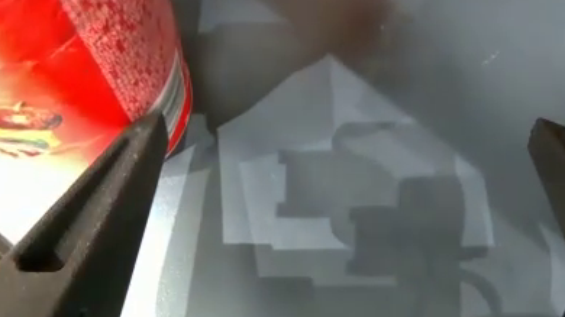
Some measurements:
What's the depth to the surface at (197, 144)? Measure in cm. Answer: around 18.2 centimeters
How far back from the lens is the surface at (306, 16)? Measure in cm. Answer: around 20.4 centimeters
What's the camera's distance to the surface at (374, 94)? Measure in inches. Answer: around 7.7 inches
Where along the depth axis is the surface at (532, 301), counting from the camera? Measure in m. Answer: around 0.176 meters
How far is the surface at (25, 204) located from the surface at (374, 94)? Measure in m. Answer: around 0.135 meters
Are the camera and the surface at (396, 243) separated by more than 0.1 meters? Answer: yes
